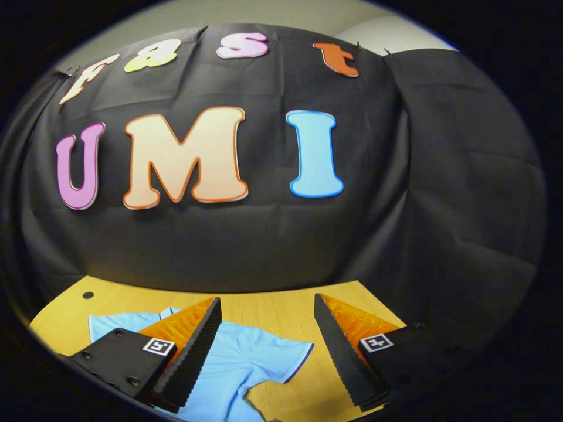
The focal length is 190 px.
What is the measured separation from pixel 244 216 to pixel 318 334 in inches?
15.71

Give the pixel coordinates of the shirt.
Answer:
(238, 363)

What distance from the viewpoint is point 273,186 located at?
502 millimetres

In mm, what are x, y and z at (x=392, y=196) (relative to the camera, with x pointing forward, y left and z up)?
(630, -427, 67)

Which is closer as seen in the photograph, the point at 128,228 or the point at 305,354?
the point at 305,354

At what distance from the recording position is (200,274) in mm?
494

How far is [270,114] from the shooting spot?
0.477m

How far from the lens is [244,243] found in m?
0.507

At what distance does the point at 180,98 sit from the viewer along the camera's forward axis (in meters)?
0.399

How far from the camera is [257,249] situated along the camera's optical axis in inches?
20.47

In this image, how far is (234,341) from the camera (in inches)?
12.29

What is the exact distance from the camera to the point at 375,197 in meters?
0.613

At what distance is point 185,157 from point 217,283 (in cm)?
42.7

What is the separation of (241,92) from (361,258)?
2.509ft

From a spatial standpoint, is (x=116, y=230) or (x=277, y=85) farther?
(x=277, y=85)

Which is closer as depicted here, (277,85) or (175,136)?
(175,136)

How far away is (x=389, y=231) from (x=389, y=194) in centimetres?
16.5

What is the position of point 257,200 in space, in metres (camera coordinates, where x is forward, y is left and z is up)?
(0.495, 0.063, 0.031)
